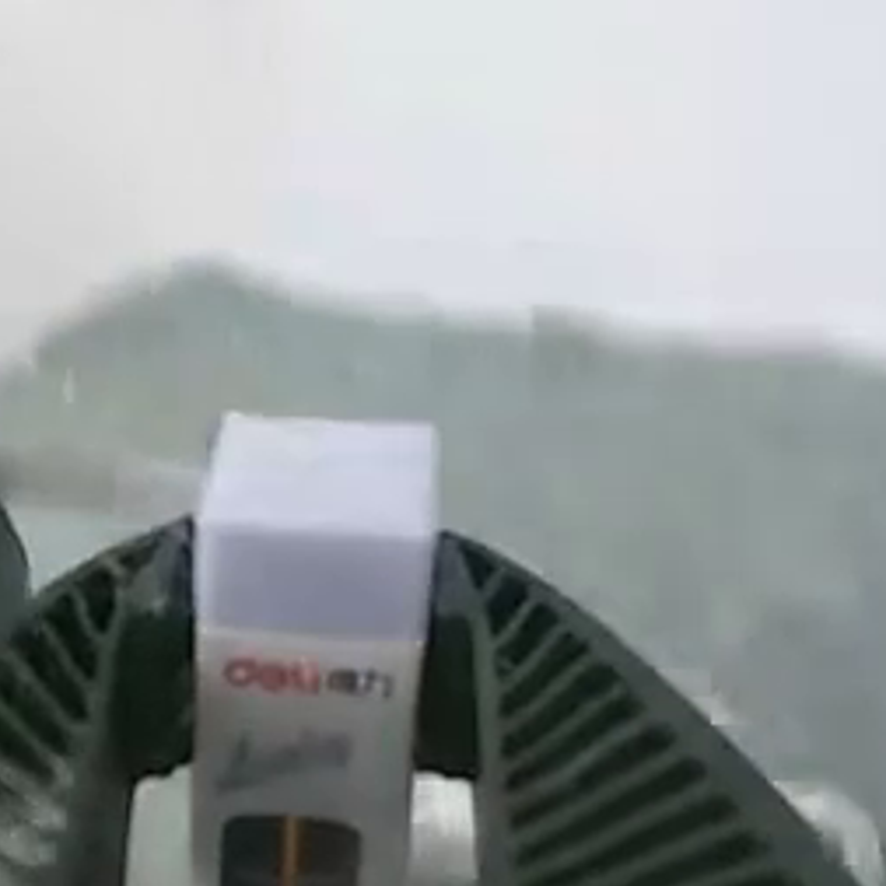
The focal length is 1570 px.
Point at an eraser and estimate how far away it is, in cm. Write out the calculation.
Location: (309, 723)
Edge pixels: (193, 751), (410, 756)
Apparent size = √((410 - 193)² + (756 - 751)²) = 217 px
Actual size ≈ 1.6 cm
Depth = focal length × actual size / apparent size = 1570 × 1.6 / 217 = 11.6 cm
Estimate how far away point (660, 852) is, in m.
0.090
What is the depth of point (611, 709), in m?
0.102
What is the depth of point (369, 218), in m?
0.676
